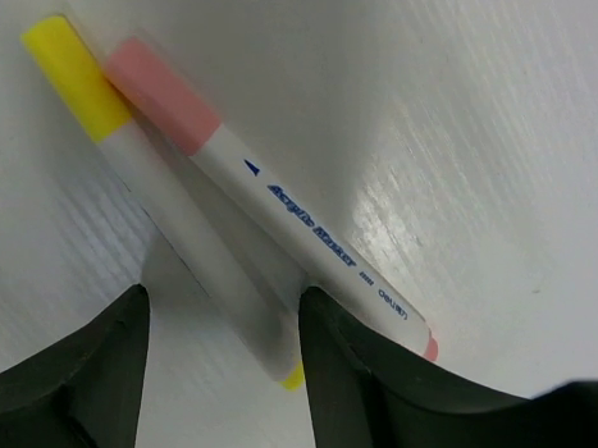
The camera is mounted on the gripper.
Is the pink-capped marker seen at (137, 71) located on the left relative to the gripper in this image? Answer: Yes.
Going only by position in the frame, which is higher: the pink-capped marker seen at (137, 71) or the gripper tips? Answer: The pink-capped marker seen at (137, 71).
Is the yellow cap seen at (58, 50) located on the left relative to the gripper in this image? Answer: Yes.
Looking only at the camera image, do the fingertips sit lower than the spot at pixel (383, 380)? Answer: No.
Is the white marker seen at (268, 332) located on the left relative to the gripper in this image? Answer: No.
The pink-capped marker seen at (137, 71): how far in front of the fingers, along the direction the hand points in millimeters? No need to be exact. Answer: ~29 millimetres.
